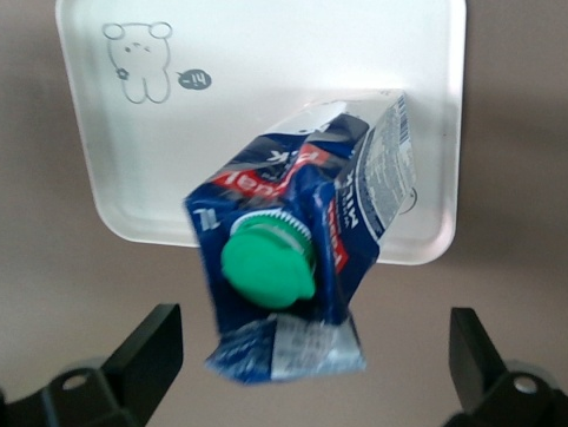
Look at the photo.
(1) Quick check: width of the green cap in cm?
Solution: From the image, the width of the green cap is estimated at 3.1 centimeters.
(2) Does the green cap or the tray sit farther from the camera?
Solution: Between the green cap and the tray, the object deeper in the scene is the tray.
